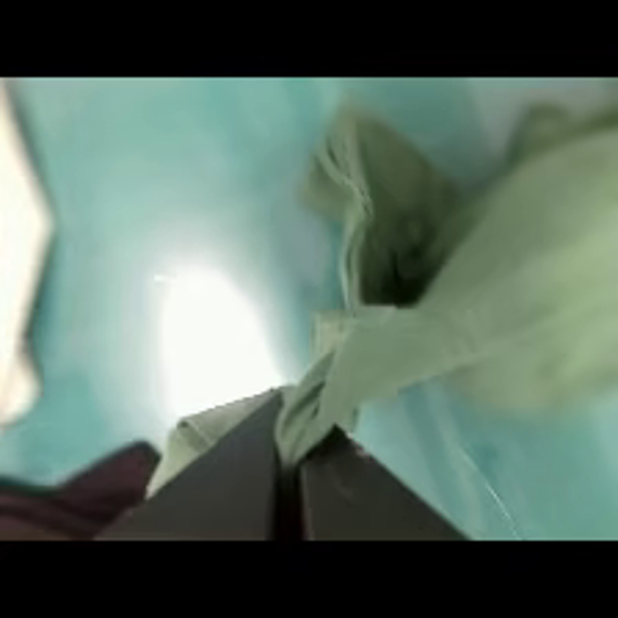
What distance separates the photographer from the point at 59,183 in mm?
508

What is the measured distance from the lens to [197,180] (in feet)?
1.679

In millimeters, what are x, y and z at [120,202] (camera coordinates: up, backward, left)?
(91, -516, 131)

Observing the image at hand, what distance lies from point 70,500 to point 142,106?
0.311 m

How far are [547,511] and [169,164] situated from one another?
388 mm

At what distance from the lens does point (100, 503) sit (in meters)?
0.518

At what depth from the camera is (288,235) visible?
51.2 centimetres

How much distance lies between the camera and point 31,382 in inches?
19.82

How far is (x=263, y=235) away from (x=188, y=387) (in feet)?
0.433

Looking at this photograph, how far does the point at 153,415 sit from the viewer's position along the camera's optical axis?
0.522m

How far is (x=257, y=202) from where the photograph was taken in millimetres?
512

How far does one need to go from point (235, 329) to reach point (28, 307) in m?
0.158

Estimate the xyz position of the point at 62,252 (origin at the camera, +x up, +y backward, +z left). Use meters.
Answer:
(0.052, -0.516, 0.176)

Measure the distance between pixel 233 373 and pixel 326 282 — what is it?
101 millimetres

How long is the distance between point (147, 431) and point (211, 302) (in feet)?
0.374

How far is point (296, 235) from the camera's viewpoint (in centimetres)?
51.1

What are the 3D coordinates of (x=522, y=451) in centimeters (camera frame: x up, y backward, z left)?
(-9.8, -49.4, -17.5)

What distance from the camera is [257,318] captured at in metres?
0.515
